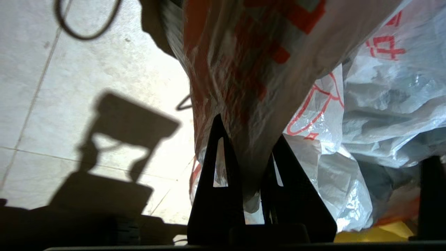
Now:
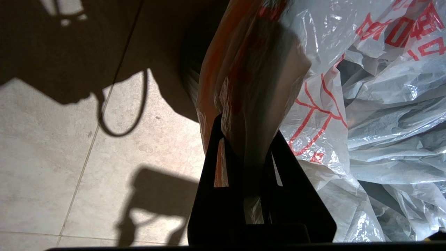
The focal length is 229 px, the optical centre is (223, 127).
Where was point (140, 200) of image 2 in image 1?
[104, 126]
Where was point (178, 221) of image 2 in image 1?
[142, 152]
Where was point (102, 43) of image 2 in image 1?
out of view
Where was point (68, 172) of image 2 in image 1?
[22, 84]
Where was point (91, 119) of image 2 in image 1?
[48, 28]
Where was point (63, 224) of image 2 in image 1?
[18, 138]
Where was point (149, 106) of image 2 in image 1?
[118, 25]
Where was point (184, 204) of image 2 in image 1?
[151, 137]
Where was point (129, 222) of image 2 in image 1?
[92, 146]
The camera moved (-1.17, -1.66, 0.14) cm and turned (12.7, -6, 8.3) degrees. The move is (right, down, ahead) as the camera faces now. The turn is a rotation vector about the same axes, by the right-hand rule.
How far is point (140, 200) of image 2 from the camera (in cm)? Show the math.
In image 1: (104, 126)
Lens distortion: small
With the camera's turn undone = (104, 126) rotated by (-12.7, 6, -8.3) degrees = (135, 192)
Parallax in y = 192 - 200 = -8 px, too small to triangulate
Depth by eye: about 41.5 cm
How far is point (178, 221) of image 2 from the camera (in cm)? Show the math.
In image 1: (142, 152)
Lens distortion: small
With the camera's turn undone = (142, 152) rotated by (-12.7, 6, -8.3) degrees = (173, 214)
Parallax in y = 214 - 221 = -7 px, too small to triangulate
Depth by eye: about 46.1 cm
